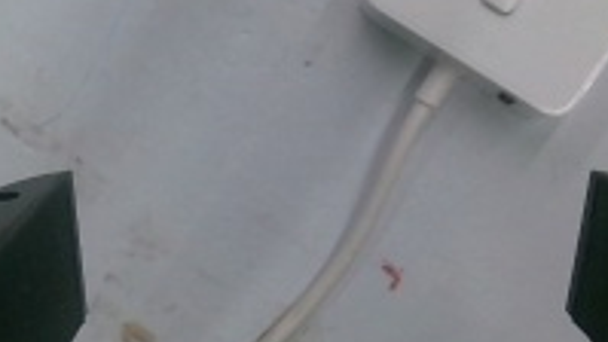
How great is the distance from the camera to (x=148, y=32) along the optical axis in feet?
0.888

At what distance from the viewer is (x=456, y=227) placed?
0.887 feet

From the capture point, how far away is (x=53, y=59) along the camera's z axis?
0.898 feet

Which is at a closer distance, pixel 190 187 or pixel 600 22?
pixel 600 22

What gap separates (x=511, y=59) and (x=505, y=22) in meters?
0.013

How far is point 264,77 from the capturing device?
270 millimetres

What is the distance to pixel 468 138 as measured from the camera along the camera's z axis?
26.7cm

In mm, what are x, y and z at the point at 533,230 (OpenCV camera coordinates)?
(91, 24, 269)

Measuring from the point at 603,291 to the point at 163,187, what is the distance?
7.86 inches

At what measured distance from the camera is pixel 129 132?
27.4 centimetres

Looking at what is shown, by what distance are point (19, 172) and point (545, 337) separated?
23.0 centimetres

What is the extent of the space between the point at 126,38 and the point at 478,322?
0.607 feet

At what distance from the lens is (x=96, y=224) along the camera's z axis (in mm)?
278

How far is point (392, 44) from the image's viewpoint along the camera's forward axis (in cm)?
26.6

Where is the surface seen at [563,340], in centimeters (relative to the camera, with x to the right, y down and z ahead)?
(10.5, 6.9, 27.2)

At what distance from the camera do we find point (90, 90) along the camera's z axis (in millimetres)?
274

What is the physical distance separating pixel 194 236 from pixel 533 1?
15.7 centimetres

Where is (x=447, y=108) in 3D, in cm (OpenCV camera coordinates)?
(5.6, -2.4, 26.7)

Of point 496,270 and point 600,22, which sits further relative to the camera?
point 496,270

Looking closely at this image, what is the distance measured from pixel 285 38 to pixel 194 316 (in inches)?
4.81

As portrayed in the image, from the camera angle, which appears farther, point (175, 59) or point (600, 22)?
point (175, 59)
